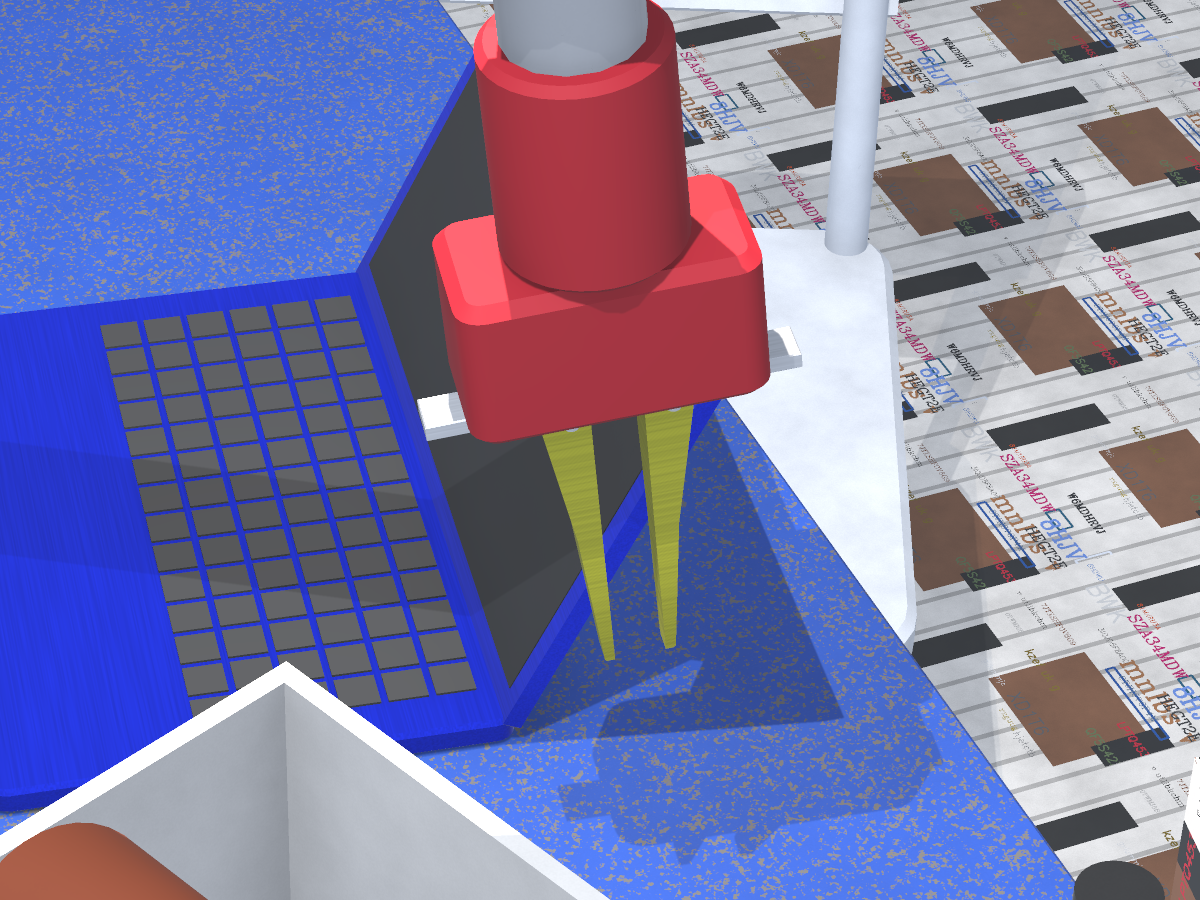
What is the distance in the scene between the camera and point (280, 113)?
1.873 meters

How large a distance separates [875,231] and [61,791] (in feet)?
6.366

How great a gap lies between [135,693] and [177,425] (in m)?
0.167

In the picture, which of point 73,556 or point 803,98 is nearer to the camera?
point 73,556

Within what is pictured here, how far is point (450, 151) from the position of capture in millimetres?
1697

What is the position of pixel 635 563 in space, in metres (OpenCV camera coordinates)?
(0.015, 0.047, 1.624)

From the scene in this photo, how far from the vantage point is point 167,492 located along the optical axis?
64.20 inches

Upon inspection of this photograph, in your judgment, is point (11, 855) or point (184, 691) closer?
point (11, 855)

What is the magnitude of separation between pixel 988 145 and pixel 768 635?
1.925 meters

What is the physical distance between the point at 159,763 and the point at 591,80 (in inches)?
10.79

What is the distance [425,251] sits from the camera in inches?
66.76

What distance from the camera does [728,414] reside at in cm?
170.3

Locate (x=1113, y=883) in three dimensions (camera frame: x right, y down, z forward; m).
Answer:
(0.170, 0.144, 1.304)

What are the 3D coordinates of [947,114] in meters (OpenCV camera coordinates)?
(0.309, -0.299, 3.502)

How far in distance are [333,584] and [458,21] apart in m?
2.058

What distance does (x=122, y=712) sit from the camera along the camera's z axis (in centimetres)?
152.8

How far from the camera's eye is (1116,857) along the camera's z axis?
9.113 feet

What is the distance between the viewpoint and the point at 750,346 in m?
1.258

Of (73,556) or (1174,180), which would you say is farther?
(1174,180)

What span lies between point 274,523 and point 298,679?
0.311m

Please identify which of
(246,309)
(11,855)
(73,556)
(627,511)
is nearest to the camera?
(11,855)

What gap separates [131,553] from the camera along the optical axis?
1.601 meters

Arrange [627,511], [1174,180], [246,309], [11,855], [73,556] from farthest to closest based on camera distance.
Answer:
[1174,180]
[246,309]
[73,556]
[627,511]
[11,855]
